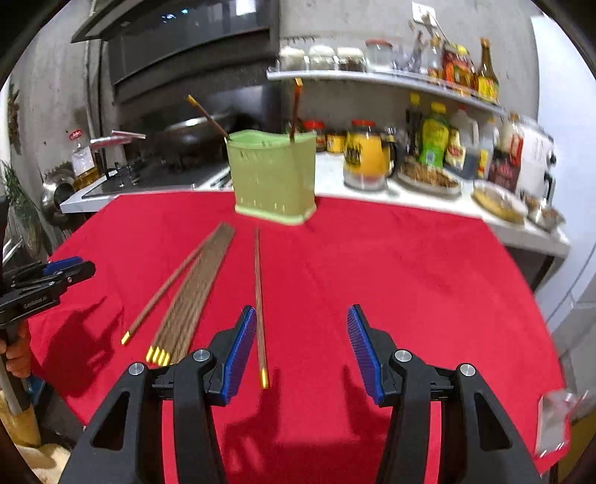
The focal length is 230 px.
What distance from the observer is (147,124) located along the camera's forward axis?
804 mm

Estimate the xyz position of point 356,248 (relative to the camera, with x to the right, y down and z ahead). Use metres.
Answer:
(0.077, -0.007, 0.315)

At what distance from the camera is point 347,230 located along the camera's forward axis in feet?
1.153

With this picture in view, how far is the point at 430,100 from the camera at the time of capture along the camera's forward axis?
55.9cm

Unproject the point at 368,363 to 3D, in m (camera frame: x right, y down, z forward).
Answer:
(0.026, 0.041, 0.077)

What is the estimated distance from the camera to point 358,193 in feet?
1.556

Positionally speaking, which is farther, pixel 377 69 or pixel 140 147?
pixel 140 147

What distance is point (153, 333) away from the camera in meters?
0.204

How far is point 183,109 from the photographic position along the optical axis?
2.464 feet

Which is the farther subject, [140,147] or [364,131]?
[140,147]

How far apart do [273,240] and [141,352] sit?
23.4cm

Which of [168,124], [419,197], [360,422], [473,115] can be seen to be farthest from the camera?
[168,124]

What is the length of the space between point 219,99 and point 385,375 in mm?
989

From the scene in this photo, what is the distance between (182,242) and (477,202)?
0.693 metres

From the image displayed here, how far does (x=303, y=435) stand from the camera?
13.6 cm

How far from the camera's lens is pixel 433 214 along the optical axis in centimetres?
39.5

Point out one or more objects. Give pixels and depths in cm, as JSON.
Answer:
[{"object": "yellow mug", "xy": [367, 156], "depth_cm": 42.1}, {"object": "white counter", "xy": [428, 201], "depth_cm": 45.0}, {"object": "green utensil holder", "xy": [274, 177], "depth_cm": 33.2}]

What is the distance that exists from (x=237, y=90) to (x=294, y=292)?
830mm
